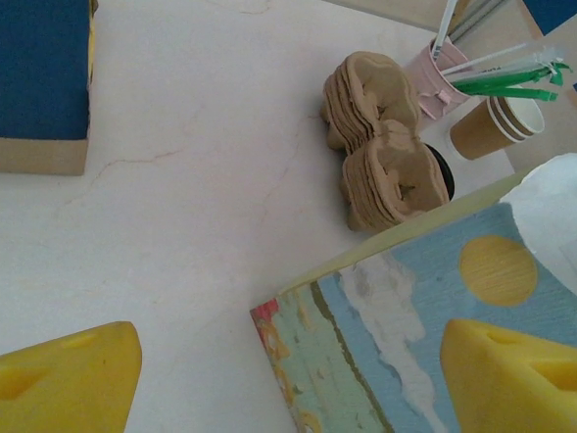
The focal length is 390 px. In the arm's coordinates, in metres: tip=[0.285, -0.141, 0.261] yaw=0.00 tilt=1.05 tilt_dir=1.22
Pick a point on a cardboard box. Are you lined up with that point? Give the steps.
Cardboard box: at (31, 38)
Spot straight below the gripper: (123, 387)
Error right in the image ≈ -0.125 m
Error up in the image ≈ 0.248 m
Image right, in the arm's axes = (cos(yaw), sin(yaw)) = (cos(0.00), sin(0.00)) = (1.000, 0.000)
Image up, in the arm's axes = (-sin(yaw), cos(yaw)) = (0.000, 1.000)
Move = error right * image right + error up * image up = -0.125 * (1.000, 0.000) + 0.248 * (0.000, 1.000) = (-0.125, 0.248) m
Goal = tip + move = (0.285, -0.141) + (-0.125, 0.248) = (0.160, 0.107) m
Length of the move = sqrt((-0.125)^2 + 0.248^2) = 0.278 m
Lined up (within 0.02 m)? 0.278 >= 0.02, so no
